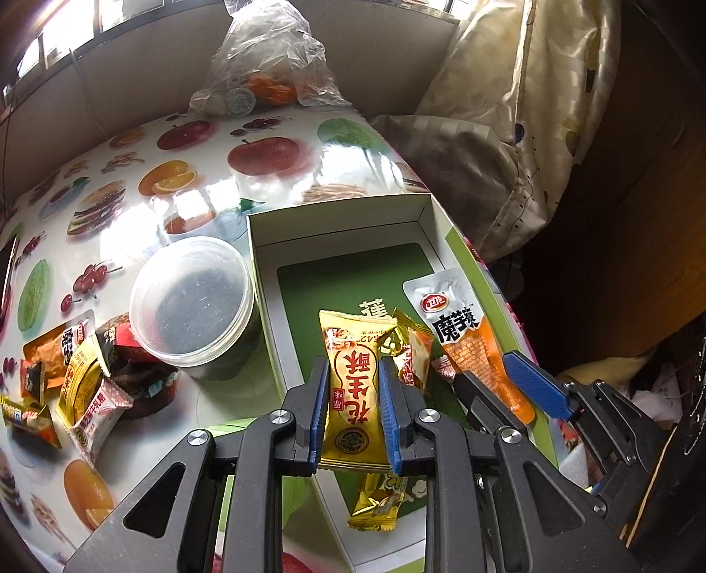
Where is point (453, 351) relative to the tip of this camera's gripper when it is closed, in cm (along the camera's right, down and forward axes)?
(6.4, 0.0, 2.8)

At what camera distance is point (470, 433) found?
7.1 centimetres

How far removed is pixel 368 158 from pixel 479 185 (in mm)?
296

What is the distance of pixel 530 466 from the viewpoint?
5.1 centimetres

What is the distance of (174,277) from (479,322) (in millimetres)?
185

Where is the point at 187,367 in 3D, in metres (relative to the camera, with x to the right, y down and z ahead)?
(-0.106, 0.047, 0.150)

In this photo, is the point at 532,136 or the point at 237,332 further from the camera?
the point at 532,136

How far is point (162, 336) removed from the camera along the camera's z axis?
0.103 meters

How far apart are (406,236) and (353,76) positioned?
0.447m

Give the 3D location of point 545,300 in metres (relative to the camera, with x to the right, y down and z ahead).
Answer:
(0.606, 0.013, 0.692)

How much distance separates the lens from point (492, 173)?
0.448 meters

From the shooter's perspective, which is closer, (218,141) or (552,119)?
(218,141)

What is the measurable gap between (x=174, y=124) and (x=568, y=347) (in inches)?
42.90

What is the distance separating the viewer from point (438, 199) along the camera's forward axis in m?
0.495

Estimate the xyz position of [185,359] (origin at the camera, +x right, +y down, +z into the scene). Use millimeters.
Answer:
(-74, 29, 104)

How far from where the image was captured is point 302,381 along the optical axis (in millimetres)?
159

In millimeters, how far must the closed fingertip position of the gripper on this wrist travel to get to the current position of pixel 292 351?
51

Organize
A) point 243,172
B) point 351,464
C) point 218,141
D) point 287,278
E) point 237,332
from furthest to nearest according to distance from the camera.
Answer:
point 218,141 > point 243,172 > point 287,278 > point 237,332 > point 351,464

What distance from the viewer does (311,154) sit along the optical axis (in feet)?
0.897

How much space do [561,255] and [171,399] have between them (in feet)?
2.934

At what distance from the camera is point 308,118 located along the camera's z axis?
31.7 centimetres

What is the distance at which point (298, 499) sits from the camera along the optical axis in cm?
12.6

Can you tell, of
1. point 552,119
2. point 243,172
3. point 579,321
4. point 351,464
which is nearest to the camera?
point 351,464

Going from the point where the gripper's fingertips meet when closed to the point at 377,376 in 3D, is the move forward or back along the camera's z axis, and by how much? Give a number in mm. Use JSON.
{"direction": "back", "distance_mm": 22}

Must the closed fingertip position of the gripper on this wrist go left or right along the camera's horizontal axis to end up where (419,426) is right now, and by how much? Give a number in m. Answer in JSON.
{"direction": "right", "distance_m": 0.021}
